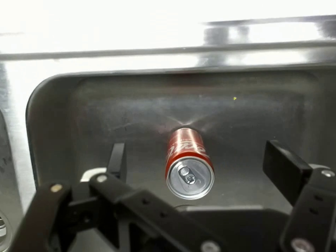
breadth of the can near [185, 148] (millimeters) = 51
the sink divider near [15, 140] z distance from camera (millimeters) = 274
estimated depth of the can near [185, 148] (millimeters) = 305
